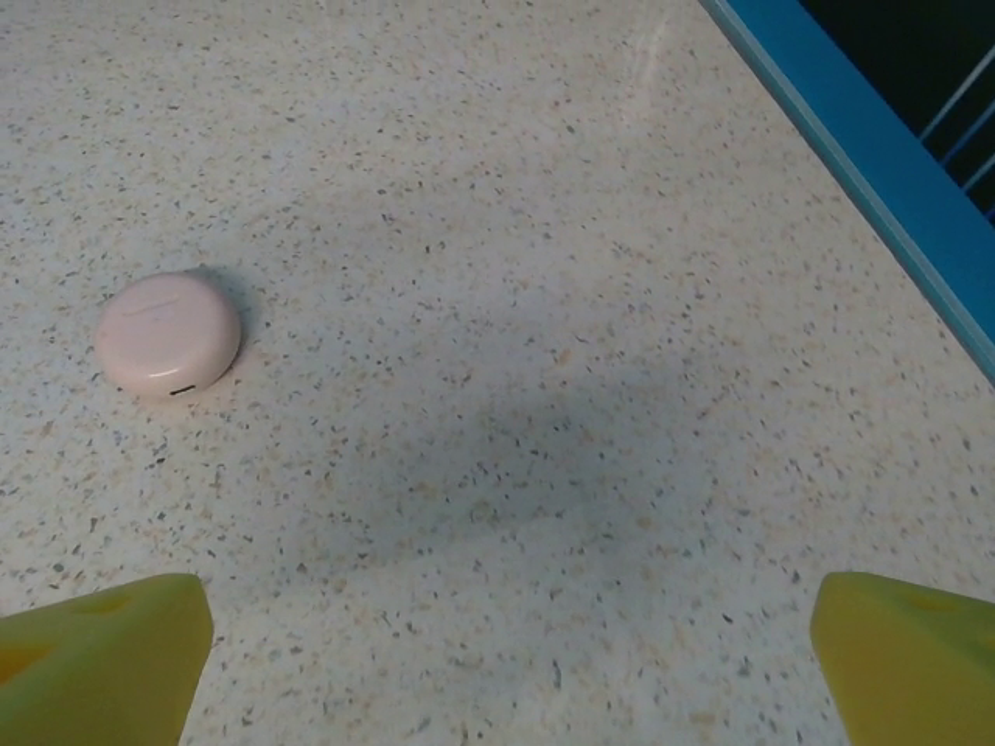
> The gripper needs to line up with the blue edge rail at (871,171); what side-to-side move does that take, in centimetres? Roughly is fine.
Right: 18cm.
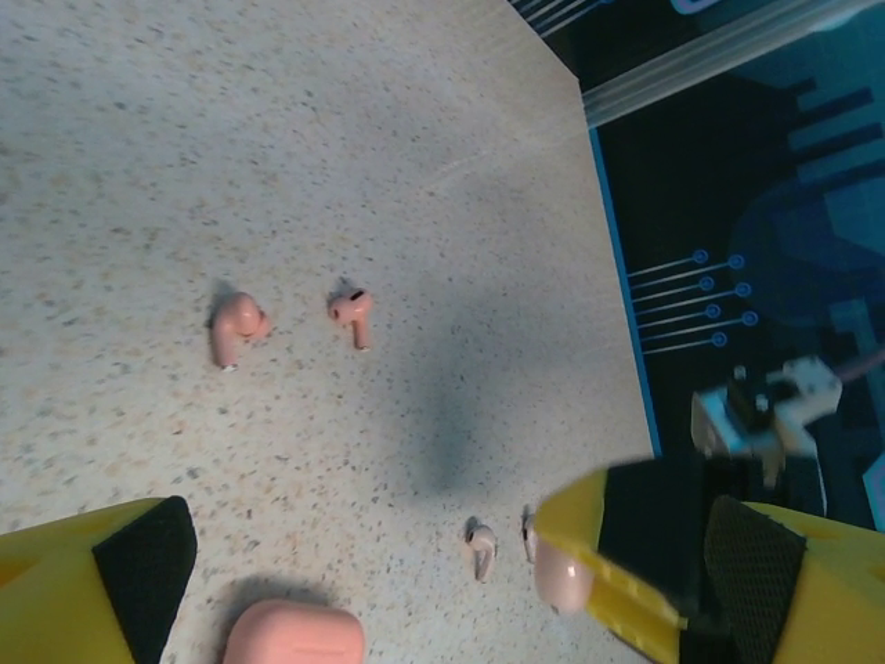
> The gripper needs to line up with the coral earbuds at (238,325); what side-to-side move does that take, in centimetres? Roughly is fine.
Left: 9cm.
